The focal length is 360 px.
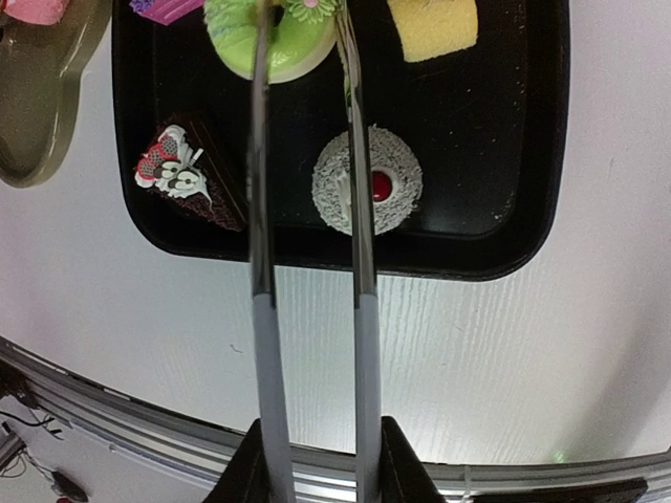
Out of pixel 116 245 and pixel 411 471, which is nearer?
pixel 411 471

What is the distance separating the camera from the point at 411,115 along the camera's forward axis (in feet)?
0.557

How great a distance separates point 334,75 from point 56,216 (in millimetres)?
262

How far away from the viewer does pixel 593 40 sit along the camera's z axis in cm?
13.0

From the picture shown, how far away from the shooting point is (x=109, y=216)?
0.779 feet

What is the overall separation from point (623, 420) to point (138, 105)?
0.430 meters

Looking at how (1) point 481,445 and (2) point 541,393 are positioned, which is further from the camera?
(1) point 481,445

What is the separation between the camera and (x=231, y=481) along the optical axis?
6.4 cm

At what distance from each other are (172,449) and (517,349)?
34.7 centimetres

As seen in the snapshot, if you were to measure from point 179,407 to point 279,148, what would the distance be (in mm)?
263

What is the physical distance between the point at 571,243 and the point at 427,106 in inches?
4.44

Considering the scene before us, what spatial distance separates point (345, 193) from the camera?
0.160 m

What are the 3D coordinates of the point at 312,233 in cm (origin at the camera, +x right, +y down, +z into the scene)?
(-0.9, -1.1, 20.1)

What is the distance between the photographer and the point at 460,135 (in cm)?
16.8

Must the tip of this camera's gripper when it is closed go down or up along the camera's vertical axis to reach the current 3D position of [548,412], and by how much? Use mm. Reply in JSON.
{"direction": "down", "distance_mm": 69}

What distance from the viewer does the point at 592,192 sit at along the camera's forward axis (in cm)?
16.0

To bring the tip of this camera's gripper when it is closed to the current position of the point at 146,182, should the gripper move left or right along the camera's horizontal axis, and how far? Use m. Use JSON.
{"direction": "left", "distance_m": 0.097}

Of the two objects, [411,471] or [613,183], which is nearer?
[411,471]

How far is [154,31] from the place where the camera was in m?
0.177

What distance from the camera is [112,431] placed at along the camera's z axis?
35.0cm

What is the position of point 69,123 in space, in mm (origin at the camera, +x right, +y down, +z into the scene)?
(-192, -96, 208)

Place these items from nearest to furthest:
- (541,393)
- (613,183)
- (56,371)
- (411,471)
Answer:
(411,471)
(613,183)
(541,393)
(56,371)

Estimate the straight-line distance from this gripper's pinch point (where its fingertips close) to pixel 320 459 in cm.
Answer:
23.7

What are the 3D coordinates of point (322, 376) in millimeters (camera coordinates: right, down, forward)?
(-4, 89, 247)

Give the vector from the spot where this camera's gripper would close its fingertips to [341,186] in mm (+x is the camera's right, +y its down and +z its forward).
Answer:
(6, -82, 67)

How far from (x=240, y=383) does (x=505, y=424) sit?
0.211 metres

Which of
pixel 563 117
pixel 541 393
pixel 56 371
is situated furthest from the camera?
pixel 56 371
